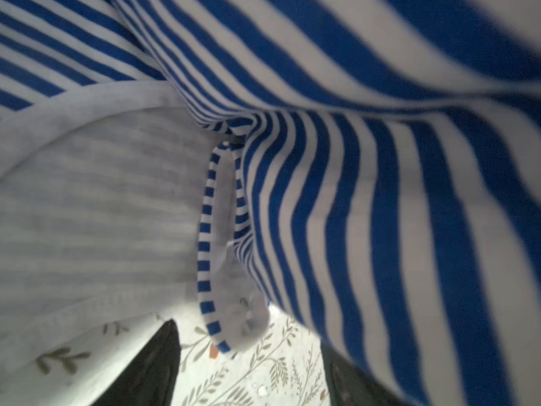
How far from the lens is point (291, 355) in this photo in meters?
0.157

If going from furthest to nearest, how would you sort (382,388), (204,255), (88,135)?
(204,255)
(88,135)
(382,388)

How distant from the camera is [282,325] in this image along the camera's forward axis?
0.152 m

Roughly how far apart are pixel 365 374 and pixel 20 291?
4.31 inches

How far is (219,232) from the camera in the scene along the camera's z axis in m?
0.118

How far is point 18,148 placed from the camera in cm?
7.4

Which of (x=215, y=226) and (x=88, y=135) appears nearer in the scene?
(x=88, y=135)

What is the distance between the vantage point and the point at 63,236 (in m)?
0.082

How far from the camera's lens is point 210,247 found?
11.4cm

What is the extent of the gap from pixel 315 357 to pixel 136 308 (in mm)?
133

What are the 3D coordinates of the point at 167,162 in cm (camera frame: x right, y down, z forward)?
(-4.8, -1.8, 10.6)

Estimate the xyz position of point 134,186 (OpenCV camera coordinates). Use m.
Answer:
(-0.058, -0.007, 0.097)

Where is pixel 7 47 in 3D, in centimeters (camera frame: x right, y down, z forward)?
(-8.7, -4.8, 7.2)

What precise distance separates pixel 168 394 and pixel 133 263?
4.7 cm

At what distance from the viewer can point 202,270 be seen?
0.363 ft

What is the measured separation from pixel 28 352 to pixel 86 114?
81 mm

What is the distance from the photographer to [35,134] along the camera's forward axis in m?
0.077

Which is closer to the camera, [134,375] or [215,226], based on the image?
[134,375]

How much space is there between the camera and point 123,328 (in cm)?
9.4

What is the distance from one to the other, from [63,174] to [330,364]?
0.378ft

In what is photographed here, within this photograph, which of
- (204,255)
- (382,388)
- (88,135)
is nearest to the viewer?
(382,388)

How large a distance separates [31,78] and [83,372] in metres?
0.101
